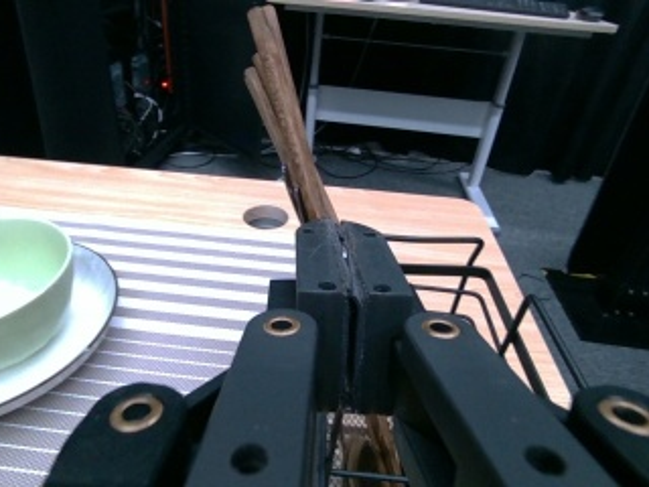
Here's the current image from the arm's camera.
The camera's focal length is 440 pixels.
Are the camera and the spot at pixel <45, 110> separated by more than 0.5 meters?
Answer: Yep.
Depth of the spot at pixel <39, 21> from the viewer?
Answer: 1.19 meters.
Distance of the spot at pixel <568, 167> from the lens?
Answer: 2.10 meters.
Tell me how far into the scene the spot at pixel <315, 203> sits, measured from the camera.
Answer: 0.19 meters.
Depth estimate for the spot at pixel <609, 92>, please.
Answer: 1.92 meters.
